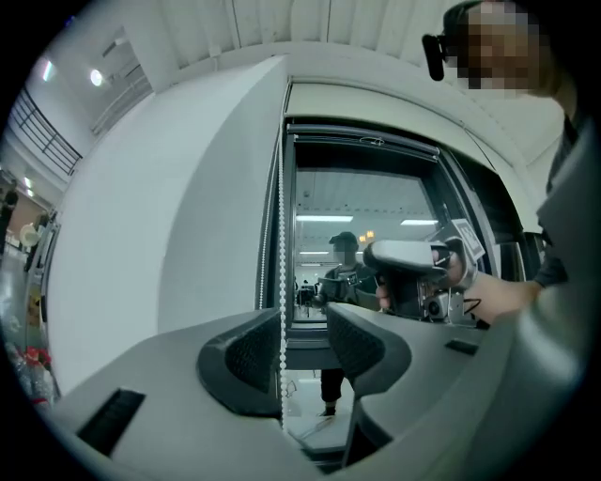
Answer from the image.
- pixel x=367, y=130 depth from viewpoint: 51.9 centimeters
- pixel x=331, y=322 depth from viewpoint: 10.6 centimeters
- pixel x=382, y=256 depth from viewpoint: 14.0 centimeters
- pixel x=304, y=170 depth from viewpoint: 66.1 centimeters
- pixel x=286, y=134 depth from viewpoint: 52.9 centimeters
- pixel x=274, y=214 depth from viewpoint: 39.3 centimeters
